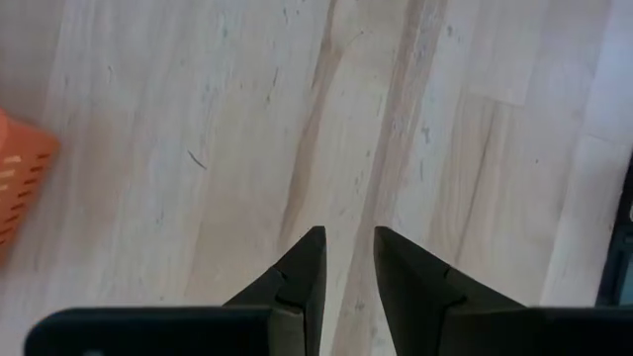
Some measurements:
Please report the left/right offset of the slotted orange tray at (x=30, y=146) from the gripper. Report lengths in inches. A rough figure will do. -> Left: 6 inches.
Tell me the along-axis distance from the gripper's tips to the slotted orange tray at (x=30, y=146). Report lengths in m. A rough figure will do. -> 0.05 meters.
